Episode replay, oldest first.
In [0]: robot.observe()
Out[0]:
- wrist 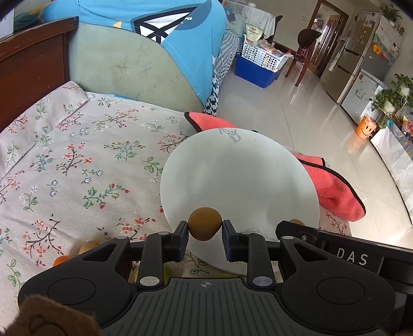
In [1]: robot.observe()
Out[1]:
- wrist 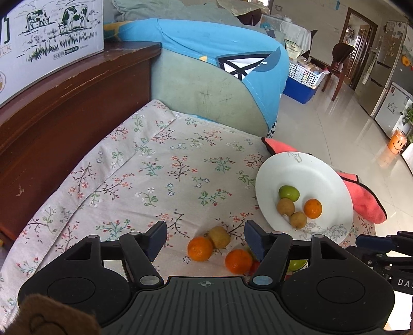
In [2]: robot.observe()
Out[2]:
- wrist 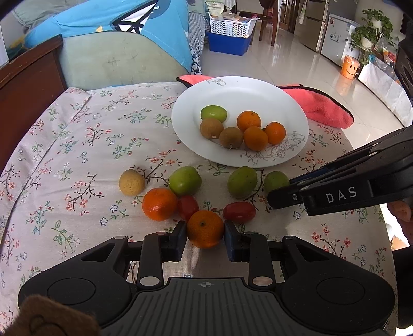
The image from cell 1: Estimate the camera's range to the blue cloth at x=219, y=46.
333 mm.
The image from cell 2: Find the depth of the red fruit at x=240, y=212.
172 mm.
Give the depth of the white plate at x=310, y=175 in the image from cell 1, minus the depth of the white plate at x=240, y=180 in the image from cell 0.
101 mm.
